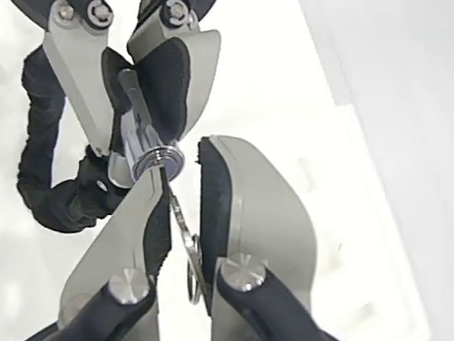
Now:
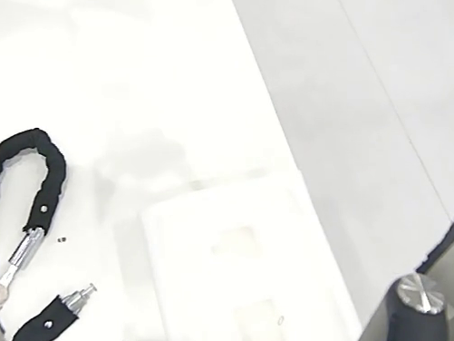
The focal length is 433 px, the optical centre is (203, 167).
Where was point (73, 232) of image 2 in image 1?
hidden
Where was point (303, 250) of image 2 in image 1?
[348, 176]
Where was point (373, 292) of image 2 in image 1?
[308, 200]
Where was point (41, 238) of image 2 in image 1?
hidden
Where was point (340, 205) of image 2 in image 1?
hidden
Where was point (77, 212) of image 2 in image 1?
hidden
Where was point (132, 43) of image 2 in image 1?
out of view
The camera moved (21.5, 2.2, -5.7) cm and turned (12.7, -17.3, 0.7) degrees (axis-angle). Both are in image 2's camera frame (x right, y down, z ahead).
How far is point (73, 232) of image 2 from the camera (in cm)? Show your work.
Same point in image 1: hidden, so can't triangulate
Depth ≈ 51.1 cm
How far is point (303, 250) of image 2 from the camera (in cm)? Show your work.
Same point in image 1: (348, 176)
Lens distortion: small
Corrected for the turn = (348, 176) rotated by (-12.7, 17.3, -0.7) degrees = (525, 282)
Disparity in x = 525 - 303 = 222 px
Pixels from centre = 525 - 203 = 322 px
Depth = (focal length · move right - pixels from centre · move ahead) / disparity = (433 · 21.5 - 322 · (-5.7)) / 222 = (9309.5 - (-1835.4)) / 222 = 11144.9 / 222 = 50.2 cm
